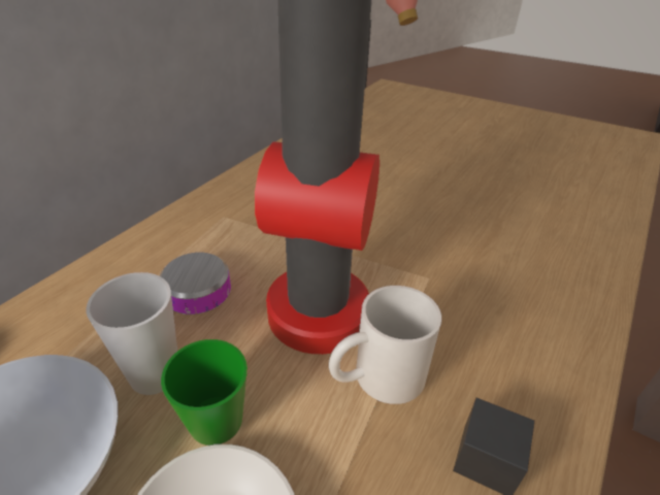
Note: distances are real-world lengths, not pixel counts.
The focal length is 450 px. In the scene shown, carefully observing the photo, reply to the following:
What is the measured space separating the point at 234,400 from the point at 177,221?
1.296 feet

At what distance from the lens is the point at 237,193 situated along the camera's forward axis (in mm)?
764

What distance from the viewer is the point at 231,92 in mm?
1000

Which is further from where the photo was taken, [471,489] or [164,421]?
[164,421]

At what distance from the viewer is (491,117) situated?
3.412 feet

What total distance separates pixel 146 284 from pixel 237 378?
0.129m

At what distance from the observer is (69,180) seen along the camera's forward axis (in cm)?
74.0

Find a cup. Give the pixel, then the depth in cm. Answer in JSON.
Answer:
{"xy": [205, 386], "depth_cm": 43.7}

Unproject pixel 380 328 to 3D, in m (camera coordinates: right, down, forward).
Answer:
(0.052, 0.086, 0.487)

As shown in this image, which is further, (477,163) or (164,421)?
(477,163)

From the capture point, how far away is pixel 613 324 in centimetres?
55.5

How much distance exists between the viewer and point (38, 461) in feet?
1.276

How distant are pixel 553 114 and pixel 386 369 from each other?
873mm

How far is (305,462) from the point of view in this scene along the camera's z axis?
405 millimetres

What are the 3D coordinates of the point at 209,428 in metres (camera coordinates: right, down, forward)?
(-0.104, 0.156, 0.384)

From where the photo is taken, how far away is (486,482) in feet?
1.295

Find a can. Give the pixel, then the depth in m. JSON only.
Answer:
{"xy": [197, 283], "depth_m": 0.532}

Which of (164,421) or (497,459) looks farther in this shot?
(164,421)

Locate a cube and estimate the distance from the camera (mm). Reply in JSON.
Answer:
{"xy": [495, 447], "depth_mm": 377}

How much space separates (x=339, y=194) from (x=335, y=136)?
0.162 ft
